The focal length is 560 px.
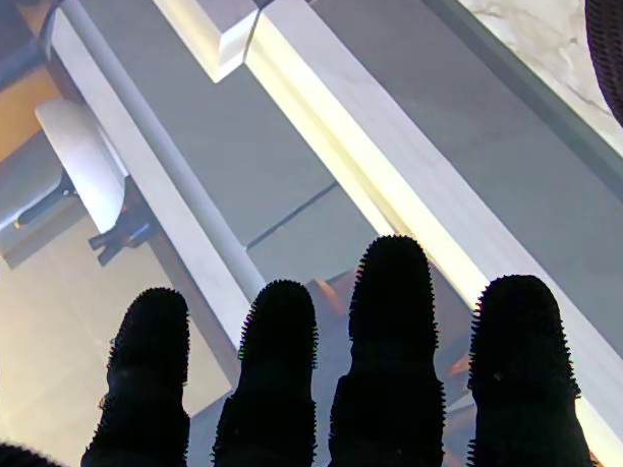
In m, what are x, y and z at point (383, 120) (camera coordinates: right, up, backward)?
(0.052, 0.084, -0.426)

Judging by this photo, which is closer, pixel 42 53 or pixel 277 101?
pixel 277 101

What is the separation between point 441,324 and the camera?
38.3cm

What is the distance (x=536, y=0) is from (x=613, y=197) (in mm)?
140

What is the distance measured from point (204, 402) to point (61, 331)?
13.5 centimetres

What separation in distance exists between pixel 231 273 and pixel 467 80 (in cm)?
22.4

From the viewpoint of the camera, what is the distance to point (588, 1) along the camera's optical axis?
0.23 metres

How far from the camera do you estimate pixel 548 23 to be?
35.0 centimetres

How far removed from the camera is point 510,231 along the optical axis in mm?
393

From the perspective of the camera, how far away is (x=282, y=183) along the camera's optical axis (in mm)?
425

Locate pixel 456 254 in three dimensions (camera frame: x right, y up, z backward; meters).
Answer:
(0.096, -0.015, -0.393)

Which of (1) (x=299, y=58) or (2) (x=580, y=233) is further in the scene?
(1) (x=299, y=58)

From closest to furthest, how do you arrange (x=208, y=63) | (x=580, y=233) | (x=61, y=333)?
(x=580, y=233) → (x=61, y=333) → (x=208, y=63)

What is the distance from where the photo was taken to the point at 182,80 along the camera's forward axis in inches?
18.23

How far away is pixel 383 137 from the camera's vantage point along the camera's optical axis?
422 mm

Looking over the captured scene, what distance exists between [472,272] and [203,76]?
26.3 centimetres

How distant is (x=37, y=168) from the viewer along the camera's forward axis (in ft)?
1.54

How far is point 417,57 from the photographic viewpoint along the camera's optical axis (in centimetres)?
43.5

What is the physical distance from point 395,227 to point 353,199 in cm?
3.6

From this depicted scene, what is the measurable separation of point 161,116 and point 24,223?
0.497 feet

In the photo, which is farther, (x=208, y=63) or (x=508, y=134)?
(x=208, y=63)

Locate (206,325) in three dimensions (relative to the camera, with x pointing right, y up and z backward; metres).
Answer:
(-0.079, -0.068, -0.408)

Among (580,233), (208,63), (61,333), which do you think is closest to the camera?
(580,233)
